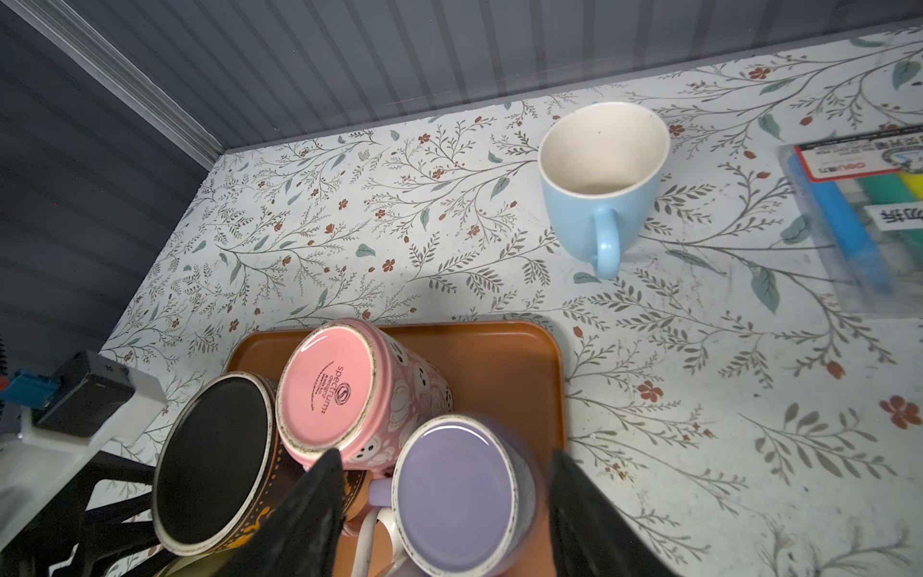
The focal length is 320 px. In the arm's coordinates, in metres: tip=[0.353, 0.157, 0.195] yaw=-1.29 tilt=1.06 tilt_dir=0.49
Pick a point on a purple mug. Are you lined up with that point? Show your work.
Purple mug: at (455, 492)
Going straight down, the gripper lands at: (504, 478)
Offset right in the picture ≈ -0.028 m
Offset up in the picture ≈ -0.007 m
Picture right, in the arm's axes = (cos(yaw), sin(yaw)) = (cos(-1.29), sin(-1.29)) = (0.277, -0.961)
Picture up, in the arm's axes = (-sin(yaw), cos(yaw)) = (0.961, 0.277)
Move = offset right × picture right + offset up × picture up = -0.028 × (0.277, -0.961) + (-0.007) × (0.961, 0.277) = (-0.014, 0.025) m
New position = tip + move = (0.353, 0.157) + (-0.014, 0.025) = (0.339, 0.182) m
Distance to move = √((-0.014)² + 0.025²) = 0.029 m
Lined up (within 0.02 m)? 0.029 ≥ 0.02, so no
